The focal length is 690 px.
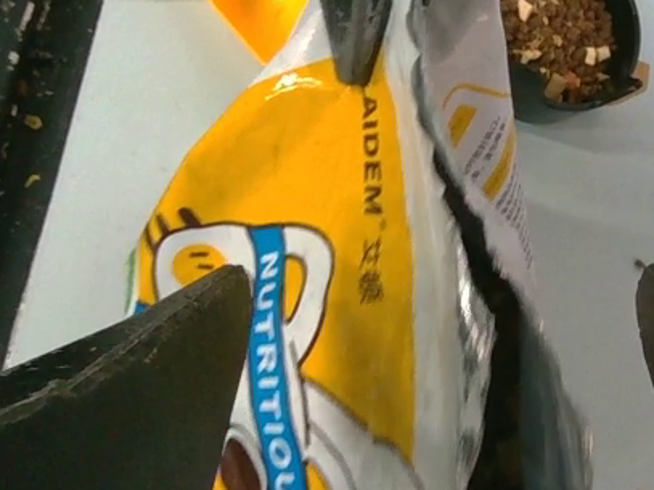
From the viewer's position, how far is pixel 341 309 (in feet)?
0.61

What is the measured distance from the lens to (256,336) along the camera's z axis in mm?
209

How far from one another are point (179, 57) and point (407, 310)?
0.29 m

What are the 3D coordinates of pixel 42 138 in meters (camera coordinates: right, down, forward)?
(-0.148, -0.057, 0.393)

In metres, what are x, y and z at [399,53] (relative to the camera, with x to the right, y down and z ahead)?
(0.017, -0.043, 0.154)

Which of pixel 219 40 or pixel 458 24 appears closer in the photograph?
pixel 458 24

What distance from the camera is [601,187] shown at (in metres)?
0.48

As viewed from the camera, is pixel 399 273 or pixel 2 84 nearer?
pixel 399 273

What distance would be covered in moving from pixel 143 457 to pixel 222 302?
36 millimetres

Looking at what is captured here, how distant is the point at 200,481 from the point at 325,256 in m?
0.08

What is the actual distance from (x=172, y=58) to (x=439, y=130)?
302 mm

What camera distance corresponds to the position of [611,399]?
46.3 centimetres

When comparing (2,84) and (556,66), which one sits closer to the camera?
(2,84)

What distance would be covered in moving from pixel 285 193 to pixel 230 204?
2.3 cm

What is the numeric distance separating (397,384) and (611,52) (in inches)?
14.48

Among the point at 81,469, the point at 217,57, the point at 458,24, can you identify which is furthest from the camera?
the point at 217,57

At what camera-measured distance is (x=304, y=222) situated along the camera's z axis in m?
0.20

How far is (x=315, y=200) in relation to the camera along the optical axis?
0.20 meters

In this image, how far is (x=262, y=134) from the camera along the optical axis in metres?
0.21

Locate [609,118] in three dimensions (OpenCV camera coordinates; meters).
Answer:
(0.210, -0.094, 0.484)

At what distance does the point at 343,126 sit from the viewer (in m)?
0.19

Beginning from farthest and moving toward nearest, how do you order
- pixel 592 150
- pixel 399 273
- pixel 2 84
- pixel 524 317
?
pixel 592 150 → pixel 2 84 → pixel 399 273 → pixel 524 317

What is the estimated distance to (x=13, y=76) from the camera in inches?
15.24
